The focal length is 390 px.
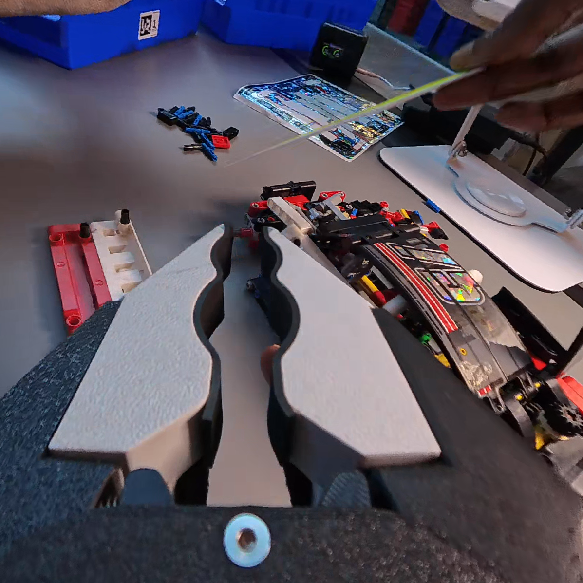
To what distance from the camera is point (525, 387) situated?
187mm

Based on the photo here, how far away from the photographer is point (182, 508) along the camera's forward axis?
5.3 cm

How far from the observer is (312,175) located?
37.6 cm

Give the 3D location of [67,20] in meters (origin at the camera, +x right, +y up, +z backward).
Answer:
(-0.206, 0.251, -0.325)

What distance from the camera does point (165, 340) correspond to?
0.273ft

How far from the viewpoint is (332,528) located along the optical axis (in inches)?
2.11

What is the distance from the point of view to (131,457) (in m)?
0.062

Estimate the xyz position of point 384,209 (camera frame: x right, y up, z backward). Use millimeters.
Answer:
(82, 77, -367)

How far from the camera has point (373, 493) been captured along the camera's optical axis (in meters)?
0.065

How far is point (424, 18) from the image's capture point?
457.7 centimetres

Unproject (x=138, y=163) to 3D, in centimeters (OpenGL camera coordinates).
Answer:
(-12.7, 10.6, -30.4)

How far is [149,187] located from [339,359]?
25.6 centimetres

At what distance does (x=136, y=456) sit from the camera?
63 millimetres
